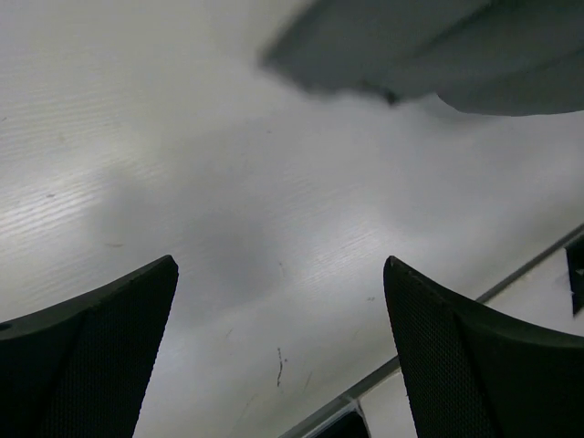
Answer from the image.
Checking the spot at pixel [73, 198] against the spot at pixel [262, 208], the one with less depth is the spot at pixel [73, 198].
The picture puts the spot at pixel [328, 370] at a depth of 38.3 cm.
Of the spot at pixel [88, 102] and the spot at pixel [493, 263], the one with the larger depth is the spot at pixel [493, 263].
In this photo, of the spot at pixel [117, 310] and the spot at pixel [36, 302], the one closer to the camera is the spot at pixel [117, 310].
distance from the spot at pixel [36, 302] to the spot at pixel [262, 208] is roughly 19.2 cm
